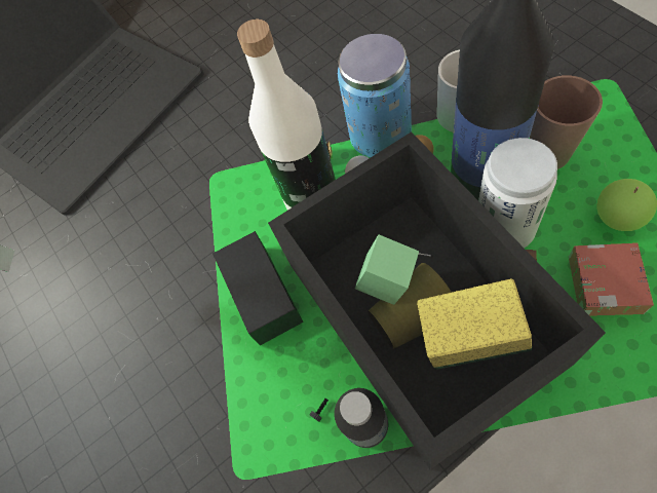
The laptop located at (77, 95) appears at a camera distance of 90.9 cm.
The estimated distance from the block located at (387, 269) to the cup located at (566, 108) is 33.8 cm.
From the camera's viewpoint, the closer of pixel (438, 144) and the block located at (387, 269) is the block located at (387, 269).
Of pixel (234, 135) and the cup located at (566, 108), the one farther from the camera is pixel (234, 135).
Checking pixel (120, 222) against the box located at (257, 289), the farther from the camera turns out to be pixel (120, 222).
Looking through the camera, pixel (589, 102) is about 65.4 cm away.
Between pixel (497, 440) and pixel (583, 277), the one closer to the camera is pixel (583, 277).
